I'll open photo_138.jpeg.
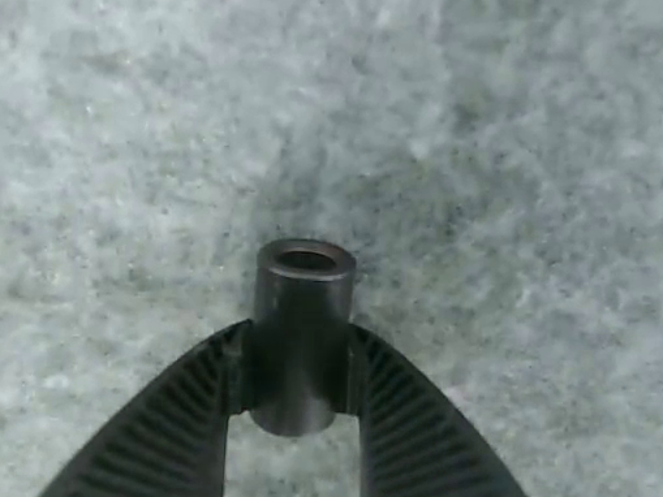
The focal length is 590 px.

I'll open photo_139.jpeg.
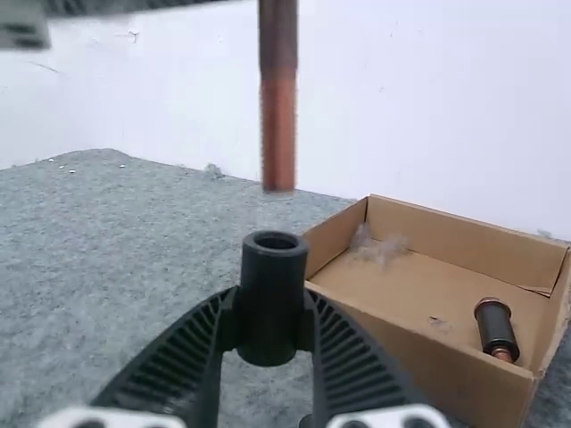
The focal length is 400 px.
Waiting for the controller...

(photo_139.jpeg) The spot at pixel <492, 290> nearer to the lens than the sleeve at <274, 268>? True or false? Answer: False
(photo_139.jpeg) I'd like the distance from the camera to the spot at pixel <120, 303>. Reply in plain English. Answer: I'd estimate 0.285 m.
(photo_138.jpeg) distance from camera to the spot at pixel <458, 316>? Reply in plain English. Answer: About 0.131 m.
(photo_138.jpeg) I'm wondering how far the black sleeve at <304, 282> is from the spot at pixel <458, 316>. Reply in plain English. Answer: roughly 0.042 m
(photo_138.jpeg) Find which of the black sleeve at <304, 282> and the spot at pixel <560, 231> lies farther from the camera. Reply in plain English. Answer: Probably the spot at pixel <560, 231>.
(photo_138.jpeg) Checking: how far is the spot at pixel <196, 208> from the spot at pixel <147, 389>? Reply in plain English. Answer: Around 0.041 m, point to point.
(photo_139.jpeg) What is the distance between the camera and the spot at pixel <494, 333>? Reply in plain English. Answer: Approximately 0.222 m.
